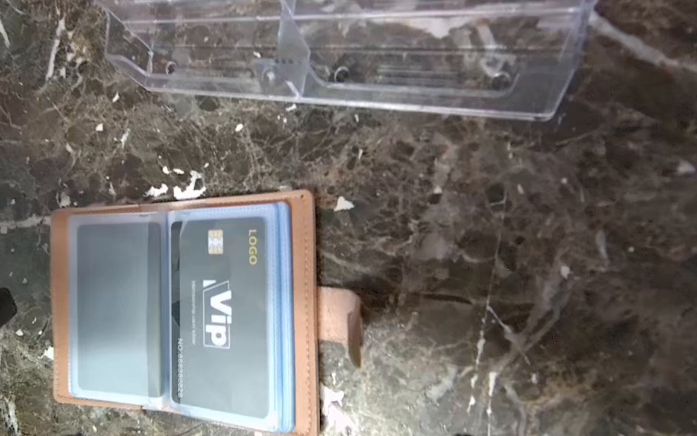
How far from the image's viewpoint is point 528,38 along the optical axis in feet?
0.553

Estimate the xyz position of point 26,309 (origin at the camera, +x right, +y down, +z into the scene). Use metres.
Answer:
(-0.218, 0.058, 0.235)

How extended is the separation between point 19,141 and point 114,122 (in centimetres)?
9.2

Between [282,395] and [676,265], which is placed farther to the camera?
[282,395]

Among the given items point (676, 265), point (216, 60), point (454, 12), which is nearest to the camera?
point (676, 265)

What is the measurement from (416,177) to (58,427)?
256 millimetres

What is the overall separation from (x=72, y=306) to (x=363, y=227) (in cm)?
17.8

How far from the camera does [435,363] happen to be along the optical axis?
0.171 metres

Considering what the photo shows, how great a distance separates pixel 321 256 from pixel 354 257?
15 millimetres

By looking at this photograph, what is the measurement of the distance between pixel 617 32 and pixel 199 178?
0.581ft

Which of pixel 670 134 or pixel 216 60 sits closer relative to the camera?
pixel 670 134

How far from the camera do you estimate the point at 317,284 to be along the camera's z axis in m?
0.184

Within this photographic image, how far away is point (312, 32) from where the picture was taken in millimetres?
190

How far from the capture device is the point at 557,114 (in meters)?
0.165

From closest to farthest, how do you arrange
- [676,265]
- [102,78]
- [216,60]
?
[676,265] → [216,60] → [102,78]

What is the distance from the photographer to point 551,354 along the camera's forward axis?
0.531ft

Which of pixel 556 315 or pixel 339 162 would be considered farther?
pixel 339 162

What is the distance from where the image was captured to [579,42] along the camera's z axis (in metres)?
0.164

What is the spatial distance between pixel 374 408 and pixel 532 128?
0.390 feet

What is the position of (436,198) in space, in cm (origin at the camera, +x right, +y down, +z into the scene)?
(3.3, -0.7, 17.4)

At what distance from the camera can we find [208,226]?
19.0 cm

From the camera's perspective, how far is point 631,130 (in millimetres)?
160

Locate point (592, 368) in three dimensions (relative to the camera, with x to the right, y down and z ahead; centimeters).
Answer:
(8.0, 4.8, 15.9)
